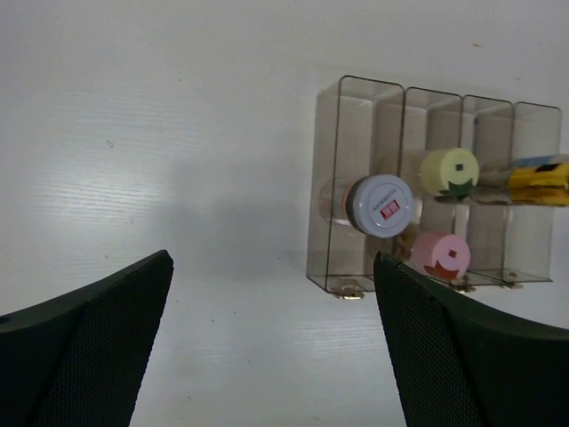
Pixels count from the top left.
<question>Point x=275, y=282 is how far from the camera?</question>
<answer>413 mm</answer>
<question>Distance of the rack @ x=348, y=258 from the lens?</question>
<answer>438 mm</answer>
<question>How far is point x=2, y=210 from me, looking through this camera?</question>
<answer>331 mm</answer>
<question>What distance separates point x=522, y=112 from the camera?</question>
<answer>475 mm</answer>
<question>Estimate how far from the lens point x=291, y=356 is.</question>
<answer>425 mm</answer>
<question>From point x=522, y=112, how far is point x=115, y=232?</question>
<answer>540 mm</answer>
